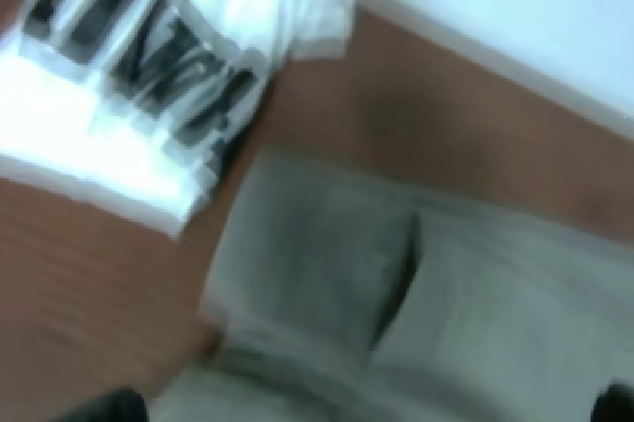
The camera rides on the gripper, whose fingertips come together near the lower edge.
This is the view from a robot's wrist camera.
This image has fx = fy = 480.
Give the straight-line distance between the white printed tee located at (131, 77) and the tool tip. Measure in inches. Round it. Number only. 11
